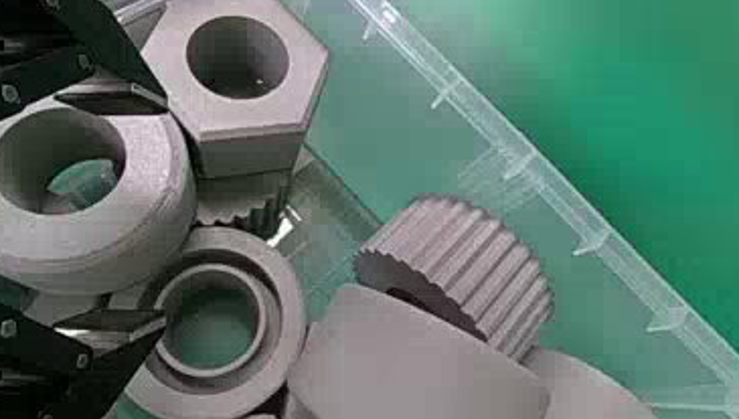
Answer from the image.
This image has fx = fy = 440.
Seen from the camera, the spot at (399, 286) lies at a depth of 23.0 cm.
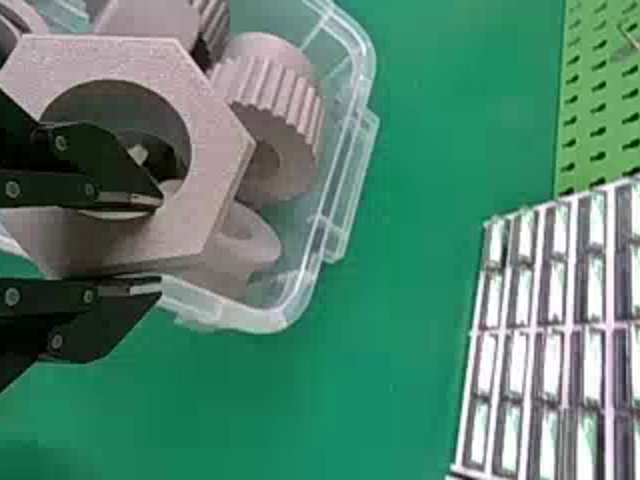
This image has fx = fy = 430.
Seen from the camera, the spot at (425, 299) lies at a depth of 52.8 cm.
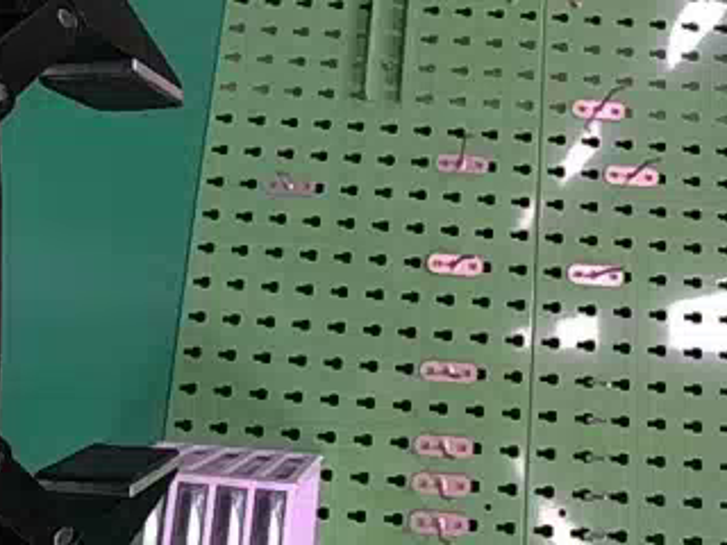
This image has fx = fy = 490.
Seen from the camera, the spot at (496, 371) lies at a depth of 66.5 cm.
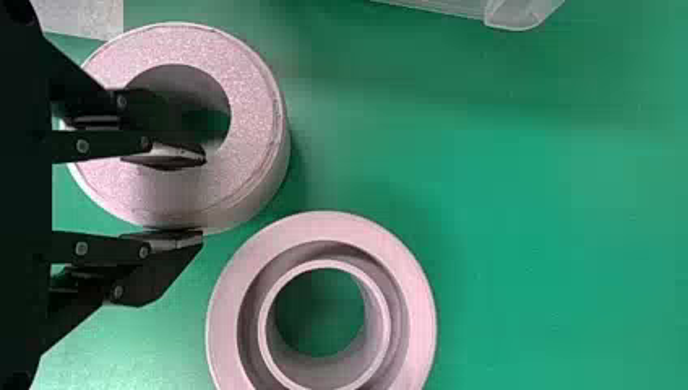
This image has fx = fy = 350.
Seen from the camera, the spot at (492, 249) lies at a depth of 21.5 cm.
